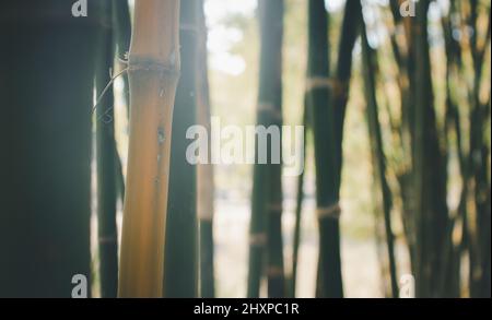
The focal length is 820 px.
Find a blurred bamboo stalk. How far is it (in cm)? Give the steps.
Pixel: (378, 155)
Edge pixels: (361, 20), (396, 297)
Size in the image = √((396 − 361)² + (297 − 20)²) = 279 px
Actual size ≈ 115.0 cm
Depth = focal length × actual size / size in the image = 820 × 115.0 / 279 = 338.0 cm
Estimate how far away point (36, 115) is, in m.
2.16
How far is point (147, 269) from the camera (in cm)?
232.1
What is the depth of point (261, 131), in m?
3.34
